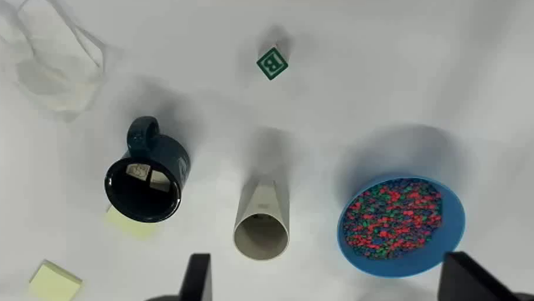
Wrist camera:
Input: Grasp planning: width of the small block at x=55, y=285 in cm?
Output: 8.2
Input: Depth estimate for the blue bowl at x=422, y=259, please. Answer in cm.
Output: 64.5
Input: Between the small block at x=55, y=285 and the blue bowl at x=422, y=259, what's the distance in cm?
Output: 65.5
